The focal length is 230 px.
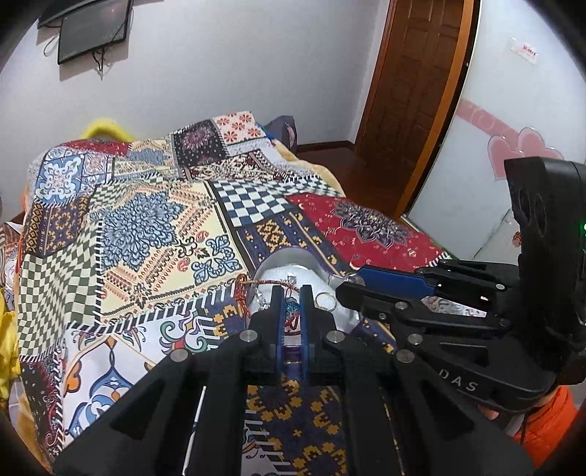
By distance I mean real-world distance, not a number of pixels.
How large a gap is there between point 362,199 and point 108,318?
1558mm

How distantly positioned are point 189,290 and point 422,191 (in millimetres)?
1217

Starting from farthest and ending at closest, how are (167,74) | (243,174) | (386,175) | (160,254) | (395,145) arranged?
(386,175) > (395,145) > (167,74) > (243,174) > (160,254)

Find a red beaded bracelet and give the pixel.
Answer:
(291, 311)

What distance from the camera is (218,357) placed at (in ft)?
0.213

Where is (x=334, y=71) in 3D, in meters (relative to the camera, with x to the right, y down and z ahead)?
(0.319, -1.307, 1.409)

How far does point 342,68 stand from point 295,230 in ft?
6.004

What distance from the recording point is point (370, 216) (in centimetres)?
31.2

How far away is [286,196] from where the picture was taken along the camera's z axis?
333 millimetres

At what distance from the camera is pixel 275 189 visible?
35.5 centimetres

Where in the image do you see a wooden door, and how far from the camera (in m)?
(410,92), 1.325 m

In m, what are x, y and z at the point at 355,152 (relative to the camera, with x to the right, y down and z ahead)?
(0.612, -0.832, 2.075)

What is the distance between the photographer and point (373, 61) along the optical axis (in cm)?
144.8

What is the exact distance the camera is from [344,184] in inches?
63.99

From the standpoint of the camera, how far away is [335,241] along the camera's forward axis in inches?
10.18

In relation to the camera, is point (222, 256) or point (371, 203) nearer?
point (222, 256)

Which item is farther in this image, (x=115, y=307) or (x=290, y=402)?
(x=115, y=307)

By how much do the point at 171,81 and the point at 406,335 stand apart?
139.4 centimetres

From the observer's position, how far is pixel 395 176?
176.4cm
